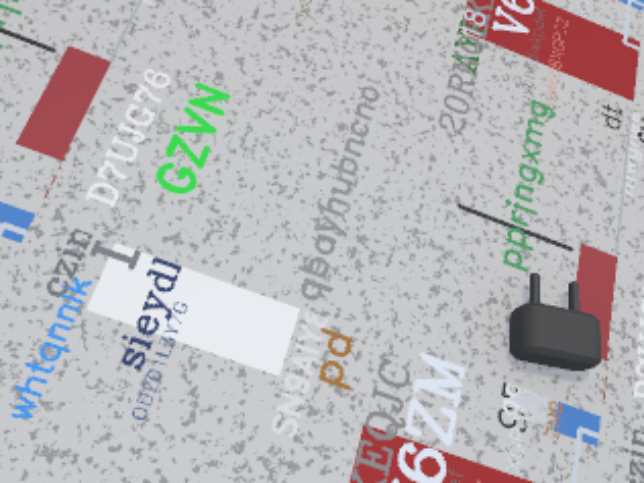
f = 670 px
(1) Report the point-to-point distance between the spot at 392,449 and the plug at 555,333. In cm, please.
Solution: approximately 8.3 cm
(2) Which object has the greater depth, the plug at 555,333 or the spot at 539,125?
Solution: the spot at 539,125
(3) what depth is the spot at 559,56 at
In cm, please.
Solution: approximately 36.5 cm
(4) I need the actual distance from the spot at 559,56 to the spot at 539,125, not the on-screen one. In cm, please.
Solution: approximately 4.8 cm
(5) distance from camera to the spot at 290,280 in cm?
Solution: approximately 27.9 cm
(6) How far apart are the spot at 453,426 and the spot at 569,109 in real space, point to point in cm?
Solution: approximately 18.0 cm
